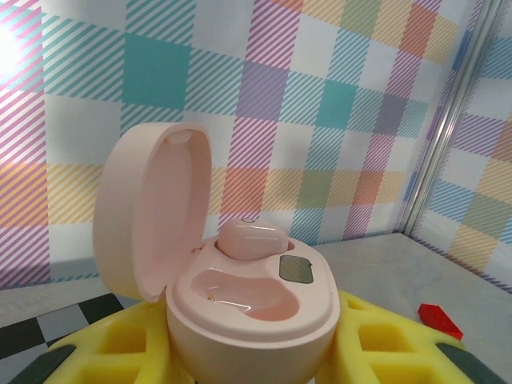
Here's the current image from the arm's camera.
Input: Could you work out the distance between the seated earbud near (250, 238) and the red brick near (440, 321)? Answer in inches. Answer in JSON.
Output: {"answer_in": 20.7}
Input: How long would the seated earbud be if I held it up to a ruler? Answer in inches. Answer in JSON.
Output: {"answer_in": 0.8}
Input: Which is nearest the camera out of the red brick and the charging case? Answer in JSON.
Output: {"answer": "charging case"}
